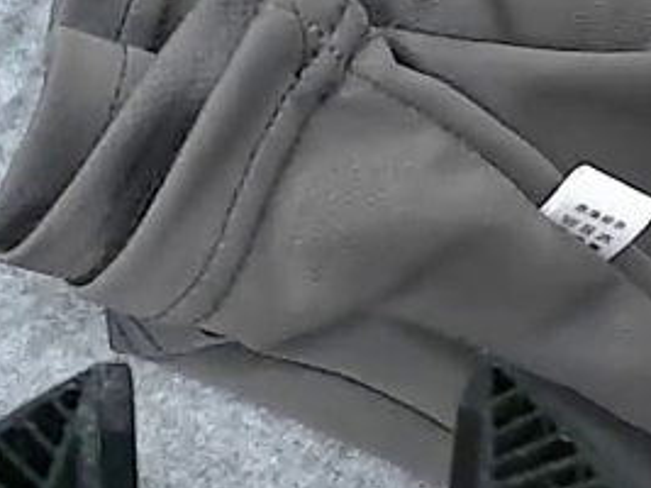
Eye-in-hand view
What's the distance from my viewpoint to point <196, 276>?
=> The depth is 174 millimetres.
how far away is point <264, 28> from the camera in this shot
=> The camera is 158 millimetres from point <264, 28>.
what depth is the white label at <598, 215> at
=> Somewhere near 184 millimetres.
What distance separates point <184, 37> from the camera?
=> About 162 millimetres from the camera.
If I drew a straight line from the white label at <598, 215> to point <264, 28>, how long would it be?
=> ~64 millimetres
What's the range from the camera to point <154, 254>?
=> It's 169 millimetres away.
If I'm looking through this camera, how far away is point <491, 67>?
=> Around 183 millimetres.
